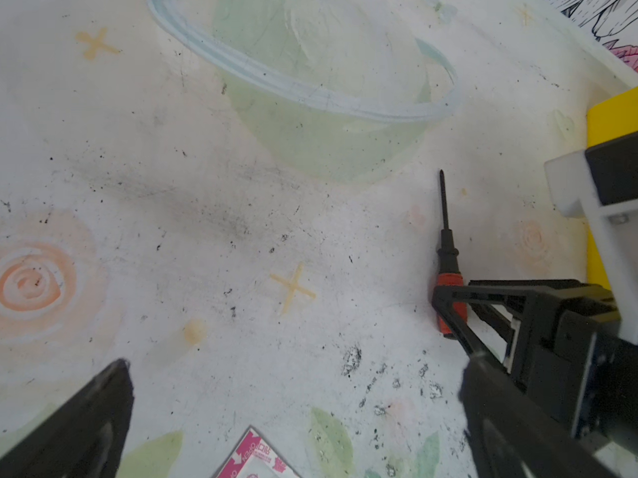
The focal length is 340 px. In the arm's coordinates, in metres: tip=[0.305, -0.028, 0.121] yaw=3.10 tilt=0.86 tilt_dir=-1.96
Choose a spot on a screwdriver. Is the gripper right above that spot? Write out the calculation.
Screwdriver: pixel (449, 276)
Going straight down, the gripper lands at: (224, 348)
Gap right in the picture ≈ 0.158 m
Gap up in the picture ≈ 0.041 m
Picture right, in the arm's axes = (cos(yaw), sin(yaw)) = (cos(3.10), sin(3.10)) = (-0.999, 0.042)
Picture up, in the arm's axes = (-sin(yaw), cos(yaw)) = (-0.042, -0.999)
Move = gap right × picture right + gap up × picture up = 0.158 × (-0.999, 0.042) + 0.041 × (-0.042, -0.999) = (-0.160, -0.034) m
New position = tip + move = (0.305, -0.028) + (-0.160, -0.034) = (0.145, -0.062) m
Length of the move = √((-0.160)² + (-0.034)²) = 0.164 m
Lined up (within 0.02 m)? 0.164 ≥ 0.02, so no
